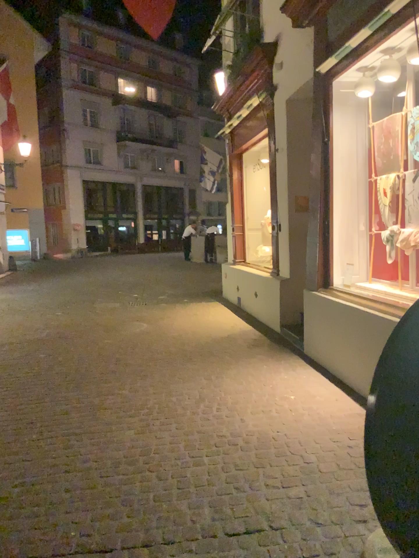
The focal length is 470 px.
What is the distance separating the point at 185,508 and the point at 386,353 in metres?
1.61

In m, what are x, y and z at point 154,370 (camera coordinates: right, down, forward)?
(-0.55, 1.01, 4.79)

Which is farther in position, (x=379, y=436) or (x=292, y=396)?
(x=292, y=396)

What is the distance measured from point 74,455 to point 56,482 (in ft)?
1.00

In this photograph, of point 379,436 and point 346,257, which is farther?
point 346,257

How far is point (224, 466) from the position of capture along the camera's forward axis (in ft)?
9.23

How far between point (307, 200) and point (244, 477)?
10.2 ft

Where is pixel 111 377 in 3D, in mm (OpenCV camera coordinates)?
(-977, 1048, 4680)

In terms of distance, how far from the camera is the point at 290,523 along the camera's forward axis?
228 centimetres

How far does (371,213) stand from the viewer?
14.2 feet

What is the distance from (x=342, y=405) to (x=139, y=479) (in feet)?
5.45

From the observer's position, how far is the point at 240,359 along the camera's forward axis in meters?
4.95

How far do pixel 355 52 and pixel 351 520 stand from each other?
137 inches

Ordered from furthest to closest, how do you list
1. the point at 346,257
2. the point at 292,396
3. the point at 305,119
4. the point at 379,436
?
the point at 305,119 → the point at 346,257 → the point at 292,396 → the point at 379,436

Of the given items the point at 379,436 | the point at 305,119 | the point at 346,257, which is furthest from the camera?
the point at 305,119

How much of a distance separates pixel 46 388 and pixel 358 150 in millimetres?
3768

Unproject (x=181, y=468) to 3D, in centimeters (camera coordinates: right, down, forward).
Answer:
(-17, 119, 283)

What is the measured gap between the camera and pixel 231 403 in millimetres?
3777

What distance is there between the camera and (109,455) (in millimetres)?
3070

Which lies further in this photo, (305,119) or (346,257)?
(305,119)

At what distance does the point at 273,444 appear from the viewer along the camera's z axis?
3029 mm

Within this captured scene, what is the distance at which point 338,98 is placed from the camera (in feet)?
14.9

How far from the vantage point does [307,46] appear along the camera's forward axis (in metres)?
4.91
